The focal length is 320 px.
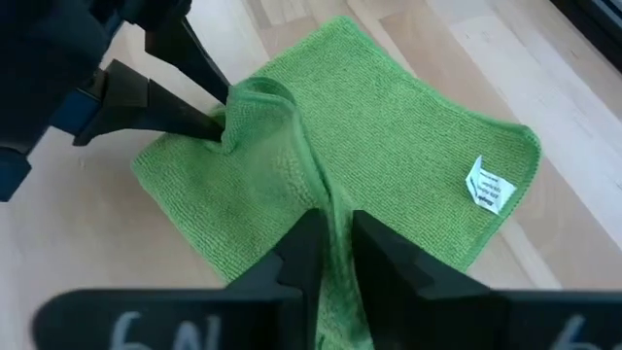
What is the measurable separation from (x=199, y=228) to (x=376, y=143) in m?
0.12

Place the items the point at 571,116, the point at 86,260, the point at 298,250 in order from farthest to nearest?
1. the point at 571,116
2. the point at 86,260
3. the point at 298,250

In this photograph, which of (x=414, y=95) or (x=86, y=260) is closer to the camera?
(x=86, y=260)

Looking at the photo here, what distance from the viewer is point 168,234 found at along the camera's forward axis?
0.626 ft

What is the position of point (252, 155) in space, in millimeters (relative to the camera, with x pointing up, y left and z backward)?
(12, 34, -185)

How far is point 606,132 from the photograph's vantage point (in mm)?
217

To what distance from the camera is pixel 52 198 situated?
0.20 meters

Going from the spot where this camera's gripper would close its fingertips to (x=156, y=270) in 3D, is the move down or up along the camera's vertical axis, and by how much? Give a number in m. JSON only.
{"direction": "down", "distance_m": 0.038}

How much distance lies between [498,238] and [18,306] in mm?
281

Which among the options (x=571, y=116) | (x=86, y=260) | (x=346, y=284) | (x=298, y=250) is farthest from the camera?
(x=571, y=116)

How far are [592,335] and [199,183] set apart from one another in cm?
18.3

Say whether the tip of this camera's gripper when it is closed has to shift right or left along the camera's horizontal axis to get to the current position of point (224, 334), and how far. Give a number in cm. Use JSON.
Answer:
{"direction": "left", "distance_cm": 2.0}

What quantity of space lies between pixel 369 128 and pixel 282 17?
12.1 cm

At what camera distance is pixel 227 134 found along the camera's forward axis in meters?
0.19

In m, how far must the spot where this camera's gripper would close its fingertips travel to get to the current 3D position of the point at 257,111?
0.10

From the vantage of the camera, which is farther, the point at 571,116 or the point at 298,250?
the point at 571,116

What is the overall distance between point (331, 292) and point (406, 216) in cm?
10.1

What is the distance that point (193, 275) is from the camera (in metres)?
0.18

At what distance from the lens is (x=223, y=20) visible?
25.3 cm

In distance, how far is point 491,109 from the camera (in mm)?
224

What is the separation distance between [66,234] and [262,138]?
13.5 centimetres

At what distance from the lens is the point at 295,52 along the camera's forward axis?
23.9 cm

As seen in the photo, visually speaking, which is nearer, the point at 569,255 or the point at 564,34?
the point at 569,255

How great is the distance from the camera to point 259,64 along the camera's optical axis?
9.35 inches

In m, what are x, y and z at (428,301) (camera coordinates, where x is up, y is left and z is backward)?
(-0.021, -0.020, -0.052)

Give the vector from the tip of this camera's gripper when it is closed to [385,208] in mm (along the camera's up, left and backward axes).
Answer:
(-2, -35, -82)

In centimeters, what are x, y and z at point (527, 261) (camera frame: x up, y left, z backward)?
(-5.1, -12.9, -18.6)
